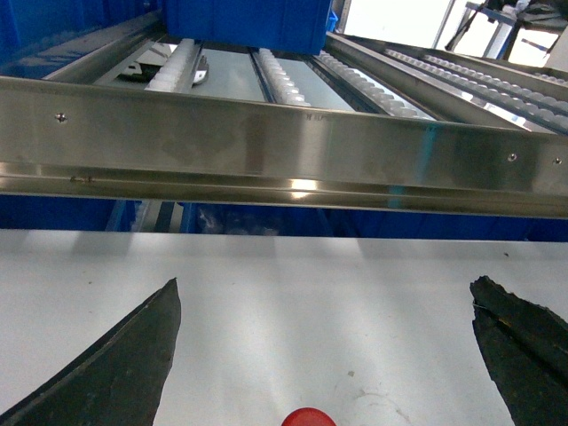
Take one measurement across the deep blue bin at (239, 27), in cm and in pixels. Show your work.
Actual size ≈ 32.0 cm
Edges: (168, 27), (326, 27)
Apparent size = 326 - 168 = 158 px
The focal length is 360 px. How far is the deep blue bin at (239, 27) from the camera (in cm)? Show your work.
Distance = focal length × actual size / apparent size = 360 × 32.0 / 158 = 72.9 cm
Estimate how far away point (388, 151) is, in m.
0.334
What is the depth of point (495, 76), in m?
1.007
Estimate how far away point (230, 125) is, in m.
0.294
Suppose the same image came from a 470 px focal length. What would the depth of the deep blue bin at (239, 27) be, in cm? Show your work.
Distance = focal length × actual size / apparent size = 470 × 32.0 / 158 = 95.2 cm
